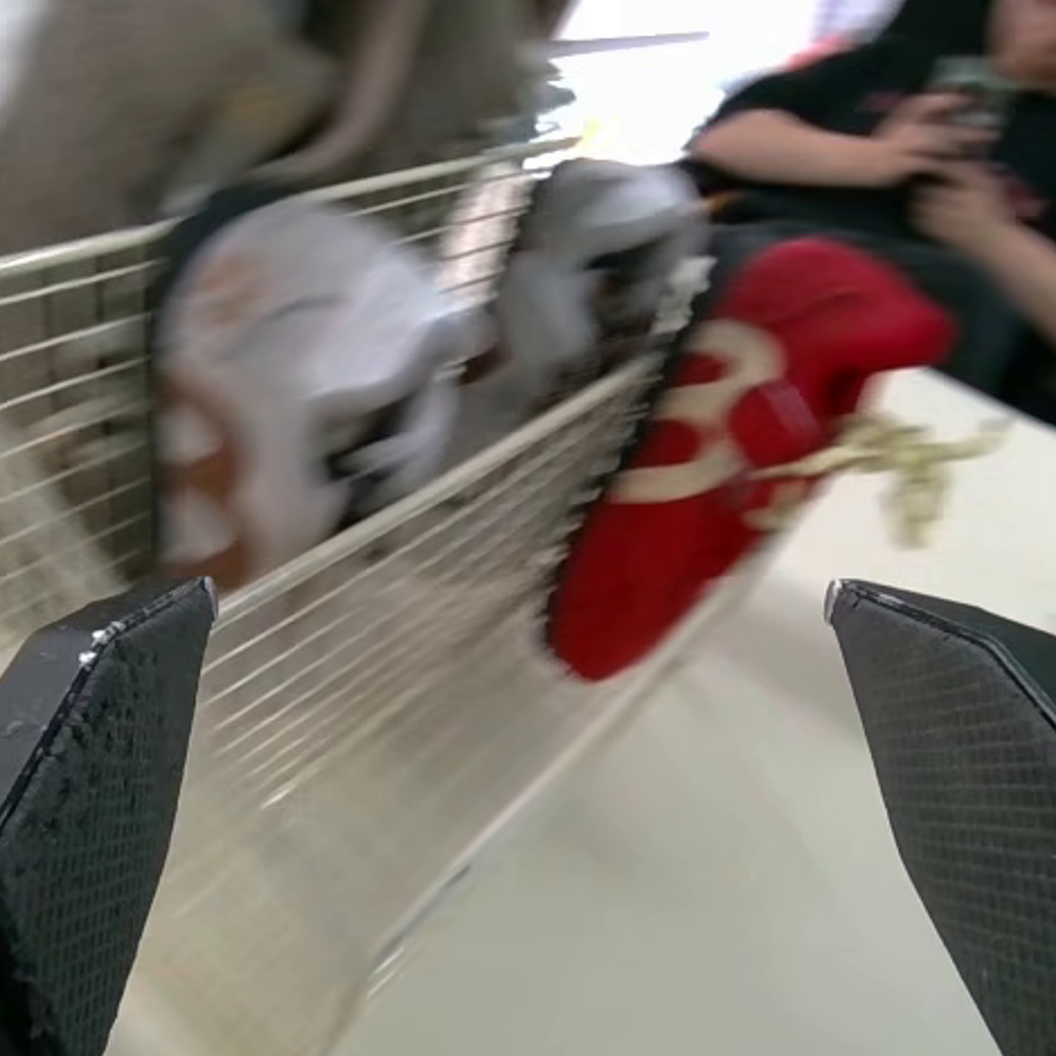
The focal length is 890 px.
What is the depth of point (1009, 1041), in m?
0.070
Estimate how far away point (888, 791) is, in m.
0.091
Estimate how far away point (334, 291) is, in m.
0.190
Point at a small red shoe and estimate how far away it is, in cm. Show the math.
Location: (757, 392)
Edge pixels: (548, 612), (886, 269)
Size in pixels = sqrt((886 - 548)**2 + (612 - 269)**2) = 482 px
Real size ~ 15.5 cm
Depth = focal length * real size / size in pixels = 890 * 15.5 / 482 = 28.6 cm
